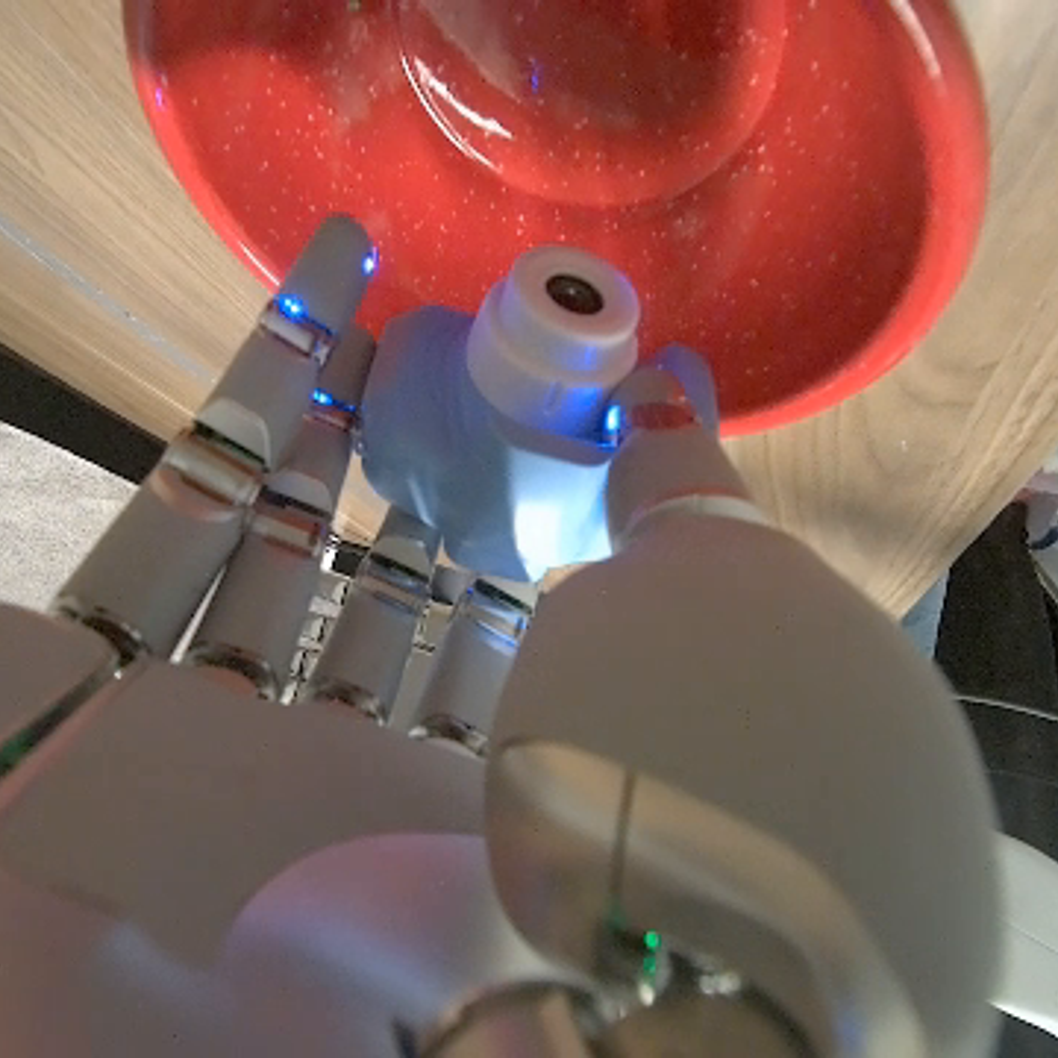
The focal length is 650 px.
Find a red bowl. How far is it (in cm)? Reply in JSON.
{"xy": [733, 142], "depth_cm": 15.6}
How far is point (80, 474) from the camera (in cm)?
60.1
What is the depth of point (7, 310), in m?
0.46
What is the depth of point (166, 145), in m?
0.14
